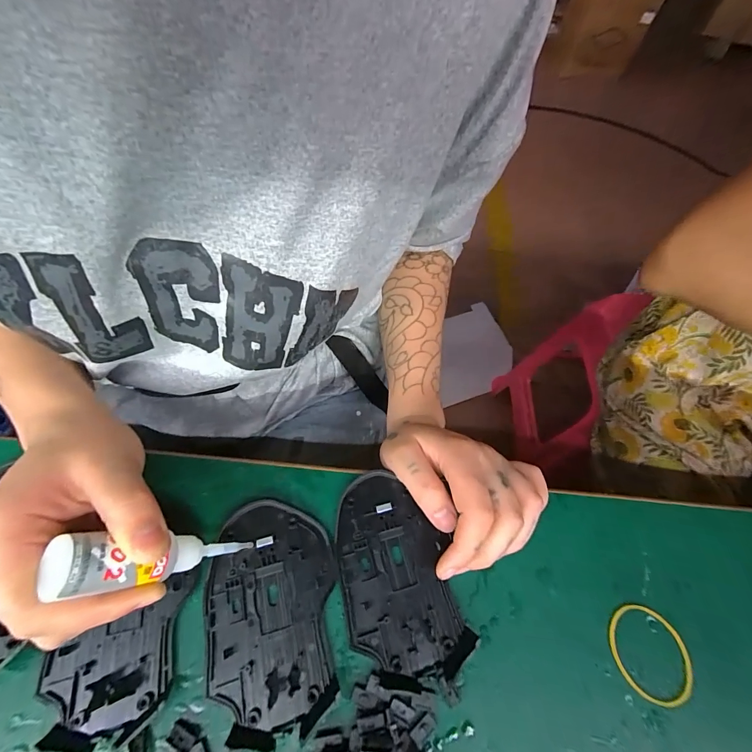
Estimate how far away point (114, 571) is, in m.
0.169
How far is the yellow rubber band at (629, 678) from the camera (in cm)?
21.0
